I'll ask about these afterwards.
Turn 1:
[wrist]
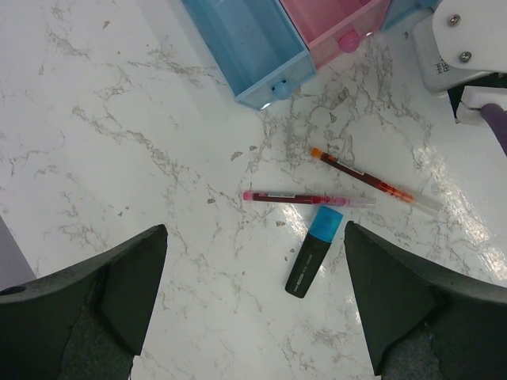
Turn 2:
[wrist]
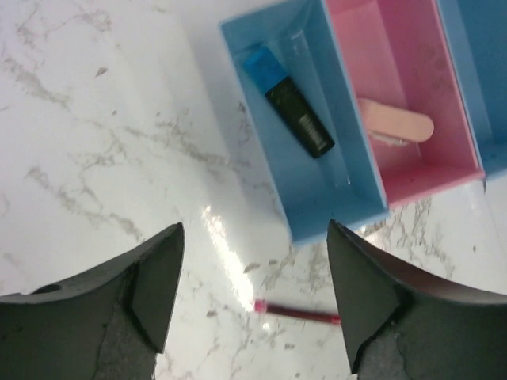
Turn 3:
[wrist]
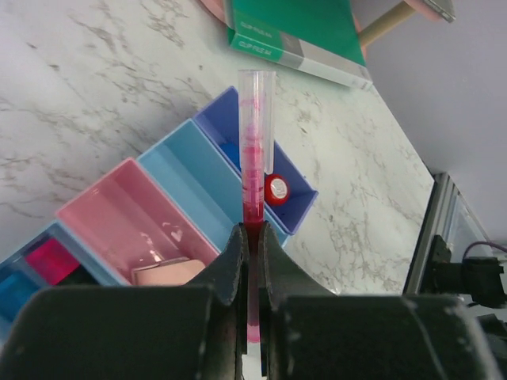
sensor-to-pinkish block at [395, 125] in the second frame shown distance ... 253 millimeters.
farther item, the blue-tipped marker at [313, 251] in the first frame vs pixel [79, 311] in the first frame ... The blue-tipped marker at [313, 251] in the first frame.
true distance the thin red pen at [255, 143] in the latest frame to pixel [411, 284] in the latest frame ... 606 millimeters.
